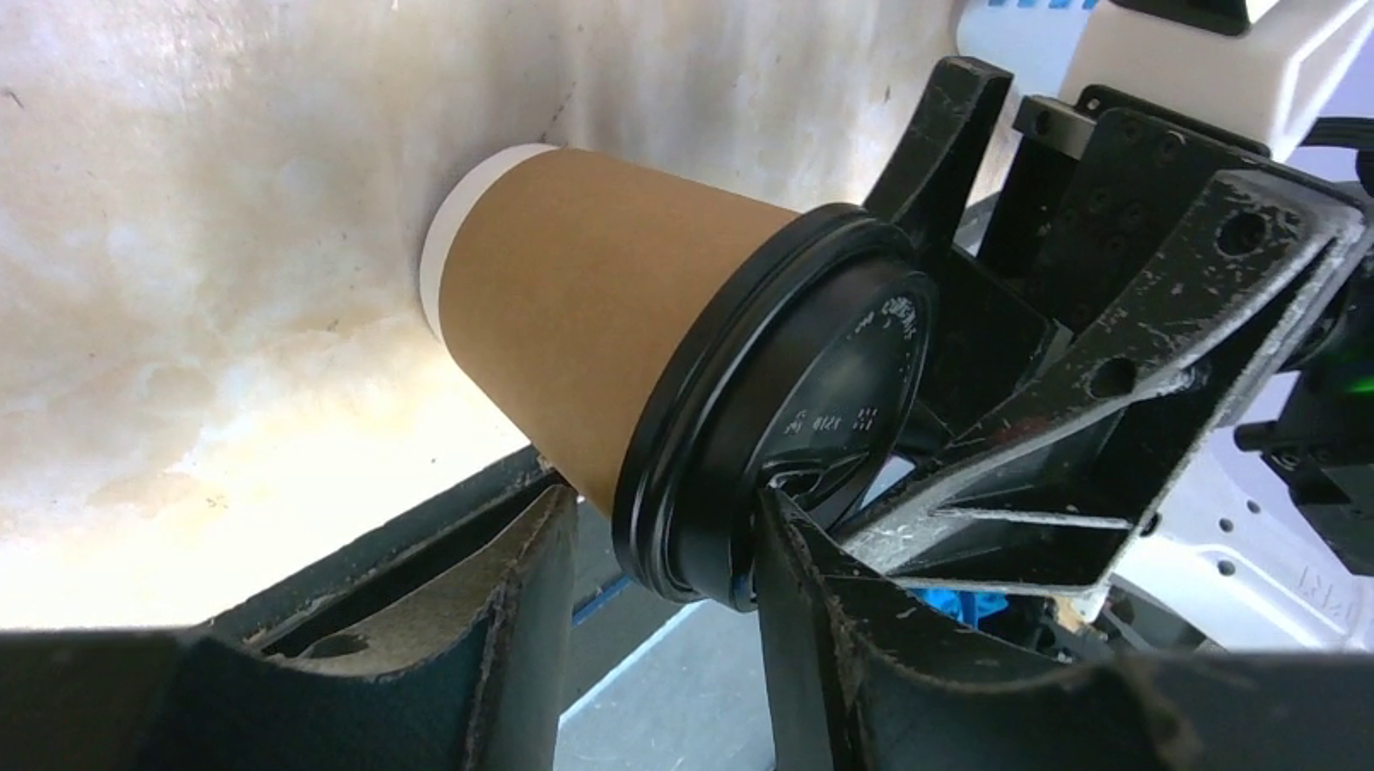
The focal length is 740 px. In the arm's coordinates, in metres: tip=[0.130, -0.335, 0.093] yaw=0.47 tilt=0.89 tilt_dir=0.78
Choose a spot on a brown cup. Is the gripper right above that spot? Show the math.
Brown cup: at (588, 248)
Spot straight below the gripper: (422, 362)
Error right in the image ≈ 0.011 m
Error up in the image ≈ 0.044 m
Image right, in the arm's axes = (cos(yaw), sin(yaw)) = (cos(0.47), sin(0.47)) = (0.892, 0.453)
Image up, in the arm's axes = (-sin(yaw), cos(yaw)) = (-0.453, 0.892)
Move = error right × image right + error up × image up = 0.011 × (0.892, 0.453) + 0.044 × (-0.453, 0.892) = (-0.010, 0.044) m
Target = tip + move = (0.130, -0.335) + (-0.010, 0.044) = (0.120, -0.291) m
Distance to move = √((-0.010)² + 0.044²) = 0.045 m
Lined up (within 0.02 m)? 0.045 ≥ 0.02, so no
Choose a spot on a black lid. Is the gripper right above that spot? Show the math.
Black lid: at (784, 393)
Spot straight below the gripper: (422, 362)
Error right in the image ≈ 0.008 m
Error up in the image ≈ 0.033 m (measured parallel to the ground, though from here the point appears below the landing spot)
Image right, in the arm's axes = (cos(yaw), sin(yaw)) = (cos(0.47), sin(0.47)) = (0.892, 0.453)
Image up, in the arm's axes = (-sin(yaw), cos(yaw)) = (-0.453, 0.892)
Move = error right × image right + error up × image up = 0.008 × (0.892, 0.453) + 0.033 × (-0.453, 0.892) = (-0.008, 0.033) m
Target = tip + move = (0.130, -0.335) + (-0.008, 0.033) = (0.122, -0.302) m
Distance to move = √((-0.008)² + 0.033²) = 0.034 m
Lined up (within 0.02 m)? 0.034 ≥ 0.02, so no
